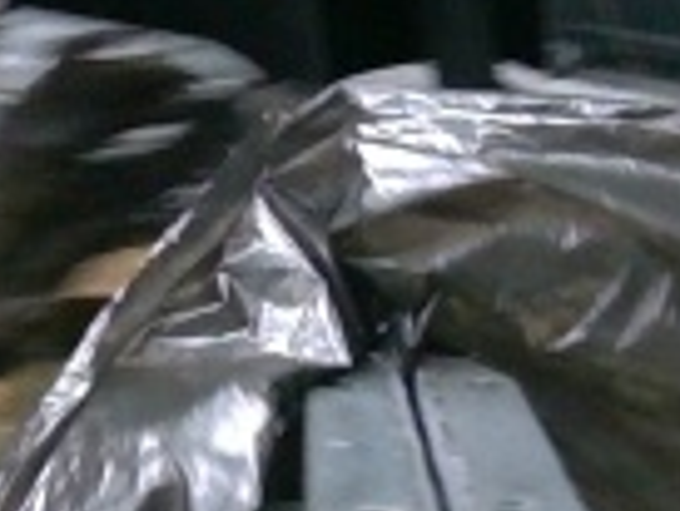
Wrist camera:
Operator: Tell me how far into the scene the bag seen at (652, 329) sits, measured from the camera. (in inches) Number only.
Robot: 5.1
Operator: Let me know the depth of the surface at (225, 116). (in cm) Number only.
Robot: 16.8
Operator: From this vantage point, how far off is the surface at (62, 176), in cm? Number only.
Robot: 15.5
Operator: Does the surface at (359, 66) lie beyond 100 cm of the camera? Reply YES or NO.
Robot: YES
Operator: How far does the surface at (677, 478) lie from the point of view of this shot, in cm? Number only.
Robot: 13.4
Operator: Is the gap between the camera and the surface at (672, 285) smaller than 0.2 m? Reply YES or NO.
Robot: YES
